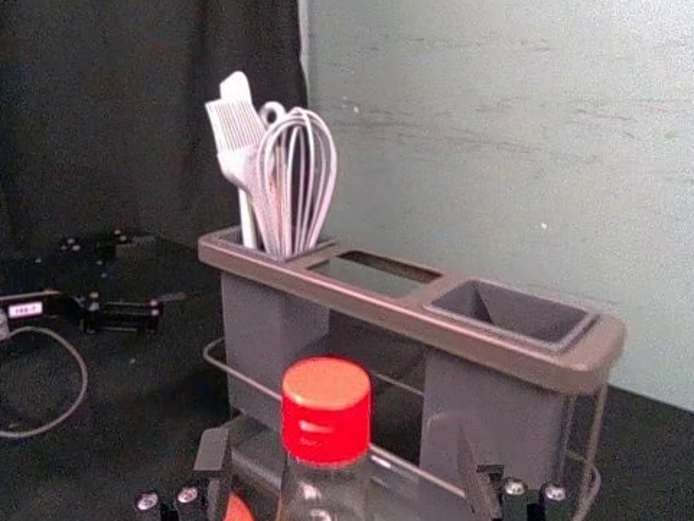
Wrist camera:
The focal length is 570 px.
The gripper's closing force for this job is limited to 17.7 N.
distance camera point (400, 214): The distance from the camera to point (400, 214) is 36.2in.
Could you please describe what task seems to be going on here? The gripper seems to be handling a red-capped bottle at the rack, either placing it or picking it up.
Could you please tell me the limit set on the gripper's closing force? The closing force is limited to 17.7 N.
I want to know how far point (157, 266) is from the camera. The photo places point (157, 266) at a depth of 28.5in.
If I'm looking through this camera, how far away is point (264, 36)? The camera is separated from point (264, 36) by 34.7in.
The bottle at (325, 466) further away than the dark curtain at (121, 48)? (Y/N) N
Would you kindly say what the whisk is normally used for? It is normally used for beating or mixing ingredients such as eggs or cream.
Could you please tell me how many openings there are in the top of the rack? Three openings
